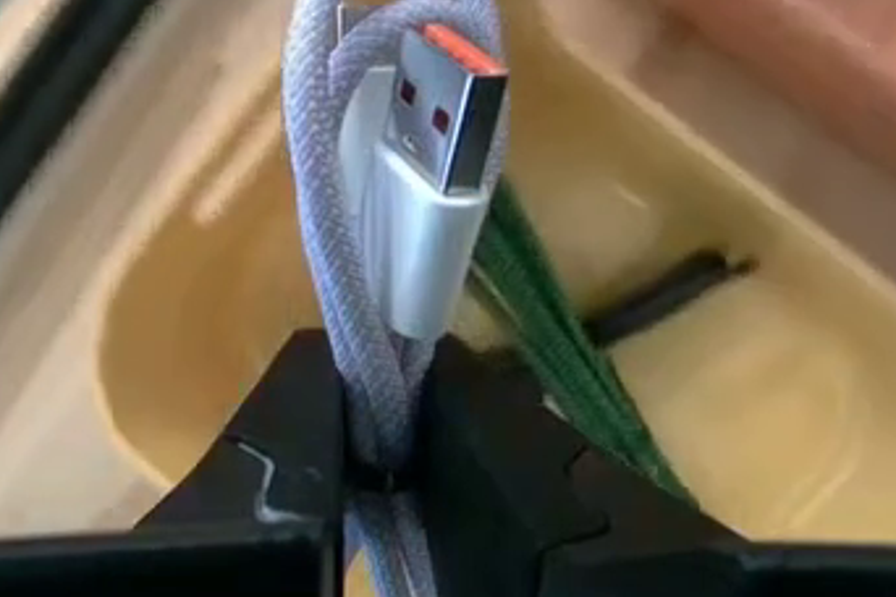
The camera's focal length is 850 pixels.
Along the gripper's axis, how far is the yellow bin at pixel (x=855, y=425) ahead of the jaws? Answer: 0.11 m.
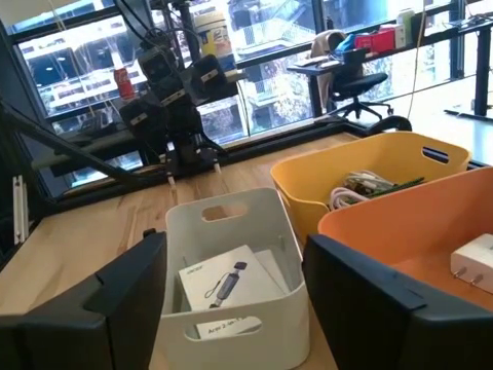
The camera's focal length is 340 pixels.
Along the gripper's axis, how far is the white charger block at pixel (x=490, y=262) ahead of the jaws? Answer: 0.14 m.
